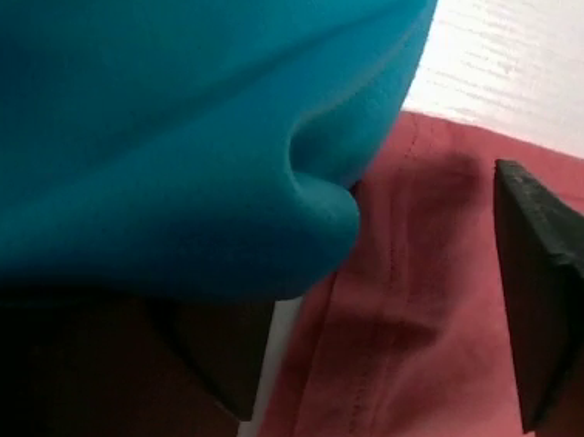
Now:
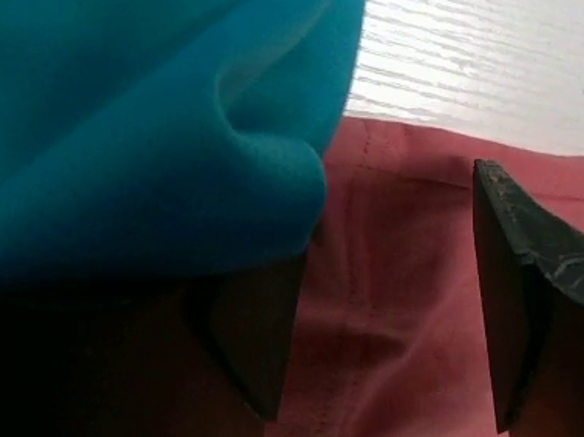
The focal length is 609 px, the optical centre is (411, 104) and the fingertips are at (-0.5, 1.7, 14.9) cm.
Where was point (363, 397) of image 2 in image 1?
[397, 382]
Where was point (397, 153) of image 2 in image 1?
[442, 147]
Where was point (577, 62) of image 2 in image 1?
out of view
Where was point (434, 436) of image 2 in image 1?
[464, 427]
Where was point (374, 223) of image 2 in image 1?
[415, 215]
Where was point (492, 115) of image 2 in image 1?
[532, 118]
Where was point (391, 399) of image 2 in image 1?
[423, 386]
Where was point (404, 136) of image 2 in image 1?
[448, 132]
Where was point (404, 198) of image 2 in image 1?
[442, 193]
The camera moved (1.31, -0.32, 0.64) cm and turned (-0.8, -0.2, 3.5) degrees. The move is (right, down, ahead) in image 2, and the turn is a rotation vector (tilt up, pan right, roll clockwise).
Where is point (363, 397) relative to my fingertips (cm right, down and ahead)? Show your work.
Match in image 1: (397, 382)
Lens distortion: small
Without the rotation = (397, 382) rotated by (0.8, 0.2, -3.5) degrees = (416, 372)
Shift in x = 416 - 363 = 53 px
Pixels from centre = 416 - 411 = 5 px
Depth = (focal length · move right - pixels from centre · move ahead) / shift = (609 · 1.31 - 5 · 0.64) / 53 = (797.79 - 3.2) / 53 = 794.59 / 53 = 15.0 cm
Right of the camera = (x - centre x) · depth / focal length = (363 - 411) · 15.0 / 609 = -1.2 cm
Down from the camera = (y - centre y) · depth / focal length = (397 - 104) · 15.0 / 609 = 7.2 cm
From the fingertips = (right, down, depth) - fingertips = (-1.2, 7.2, 15.0) - (-0.5, 1.7, 14.9) = (-0.7, 5.5, 0.1) cm
Would the fingertips close on that exact spot? no
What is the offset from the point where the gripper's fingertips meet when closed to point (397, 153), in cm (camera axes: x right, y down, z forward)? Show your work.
Match in image 1: (442, 147)
Lens distortion: small
Without the rotation = (442, 147) rotated by (0.8, 0.2, -3.5) degrees = (446, 136)
Shift in x = 446 - 397 = 49 px
Pixels from centre = 446 - 411 = 35 px
Depth = (focal length · move right - pixels from centre · move ahead) / shift = (609 · 1.31 - 35 · 0.64) / 49 = (797.79 - 22.4) / 49 = 775.39 / 49 = 15.8 cm
Right of the camera = (x - centre x) · depth / focal length = (397 - 411) · 15.8 / 609 = -0.4 cm
Down from the camera = (y - centre y) · depth / focal length = (153 - 104) · 15.8 / 609 = 1.3 cm
From the fingertips = (right, down, depth) - fingertips = (-0.4, 1.3, 15.8) - (-0.5, 1.7, 14.9) = (0.1, -0.4, 0.9) cm
Would the fingertips close on that exact spot? maybe
